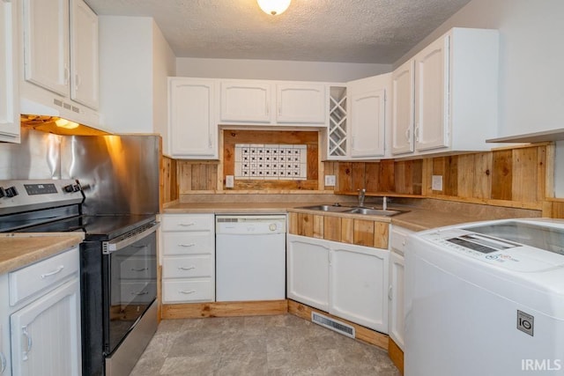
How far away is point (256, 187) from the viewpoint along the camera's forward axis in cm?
303

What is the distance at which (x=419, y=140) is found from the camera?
6.74ft

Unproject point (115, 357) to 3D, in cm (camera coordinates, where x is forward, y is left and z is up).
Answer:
(154, 89, -90)

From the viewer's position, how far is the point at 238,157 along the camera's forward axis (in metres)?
3.00

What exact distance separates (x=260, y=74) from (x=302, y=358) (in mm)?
2562

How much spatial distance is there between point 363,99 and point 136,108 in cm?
191

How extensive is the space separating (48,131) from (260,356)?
210 centimetres

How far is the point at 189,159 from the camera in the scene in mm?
2773

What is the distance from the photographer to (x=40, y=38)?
1510mm

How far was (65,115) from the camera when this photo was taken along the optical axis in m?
1.53

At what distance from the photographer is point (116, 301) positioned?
159 cm

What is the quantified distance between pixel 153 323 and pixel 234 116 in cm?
182

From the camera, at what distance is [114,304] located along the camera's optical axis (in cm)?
155

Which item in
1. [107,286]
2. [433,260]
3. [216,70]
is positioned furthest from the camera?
[216,70]

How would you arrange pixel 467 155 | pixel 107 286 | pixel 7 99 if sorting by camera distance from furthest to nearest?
pixel 467 155 > pixel 107 286 > pixel 7 99

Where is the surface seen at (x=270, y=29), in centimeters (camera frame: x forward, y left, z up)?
(234, 10, 129)

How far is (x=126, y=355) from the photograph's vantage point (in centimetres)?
167

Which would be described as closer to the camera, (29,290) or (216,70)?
(29,290)

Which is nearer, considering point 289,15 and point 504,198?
point 504,198

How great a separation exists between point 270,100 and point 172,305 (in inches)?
77.6

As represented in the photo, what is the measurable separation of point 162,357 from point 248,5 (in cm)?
244

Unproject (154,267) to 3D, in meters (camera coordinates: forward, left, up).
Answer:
(2.19, 0.97, -0.60)
